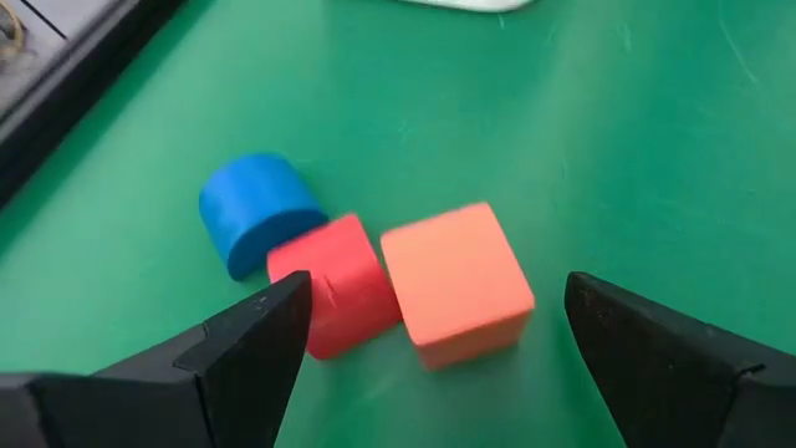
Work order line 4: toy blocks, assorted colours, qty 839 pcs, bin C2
Give me the fingertip distance to the blue block seen at (255, 213). Answer in centimetres. A rough figure will do. -> About 6 centimetres.
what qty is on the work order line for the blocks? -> 839 pcs
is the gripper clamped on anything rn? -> no, jaws are open
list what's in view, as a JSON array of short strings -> ["blue cylinder", "red block", "orange cube", "black gripper fingers", "green surface", "white object at top edge", "dark edge at top left"]
Which way should you move, and how far in each direction, so you point directly at the red block seen at (331, 285), in centimetres? A rough figure will do. -> Left 3 centimetres and up 1 centimetre.
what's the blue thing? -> a short cylinder block
